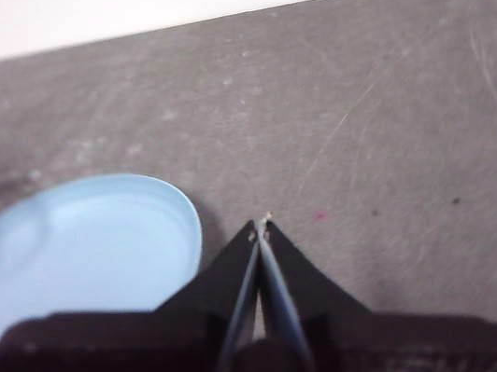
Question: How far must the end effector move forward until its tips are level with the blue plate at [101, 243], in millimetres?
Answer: Approx. 156 millimetres.

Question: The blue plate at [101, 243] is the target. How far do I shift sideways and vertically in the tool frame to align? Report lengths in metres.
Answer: It's 0.119 metres left and 0.109 metres down.

